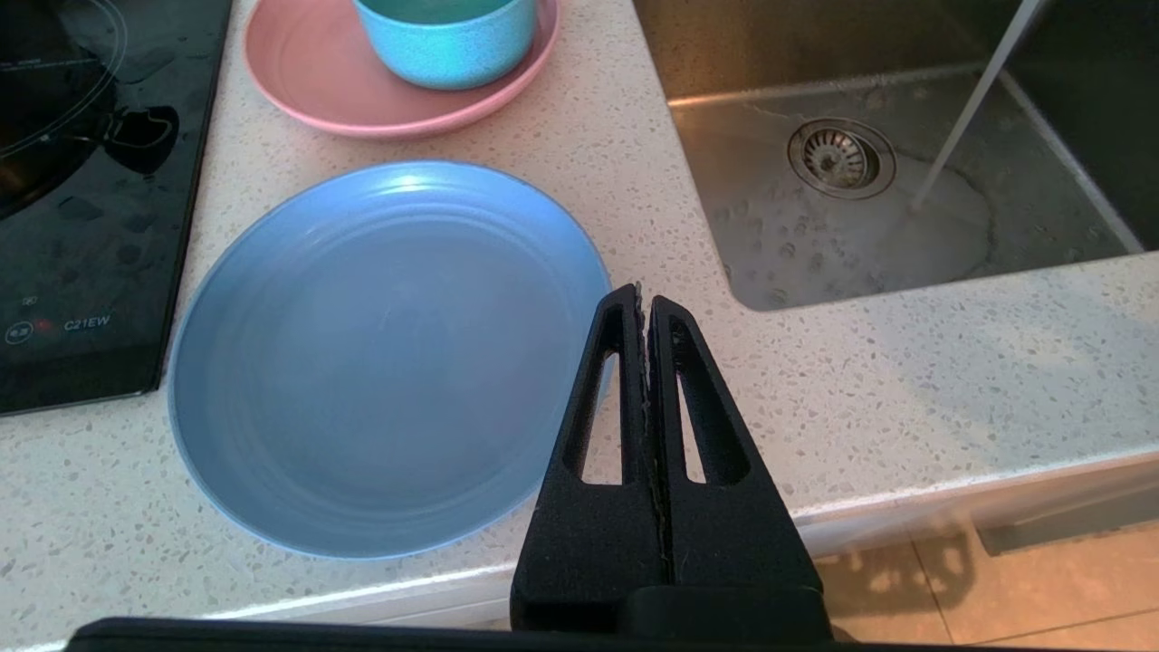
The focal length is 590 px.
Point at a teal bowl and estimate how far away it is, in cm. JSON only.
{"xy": [453, 43], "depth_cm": 33.7}
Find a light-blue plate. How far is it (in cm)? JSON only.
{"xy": [384, 331], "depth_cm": 29.9}
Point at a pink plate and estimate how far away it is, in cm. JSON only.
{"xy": [320, 73], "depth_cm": 38.7}
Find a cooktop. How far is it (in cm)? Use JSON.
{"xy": [110, 62], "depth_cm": 39.4}
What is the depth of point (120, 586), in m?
0.250
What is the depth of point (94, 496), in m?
0.268
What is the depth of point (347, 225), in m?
0.321
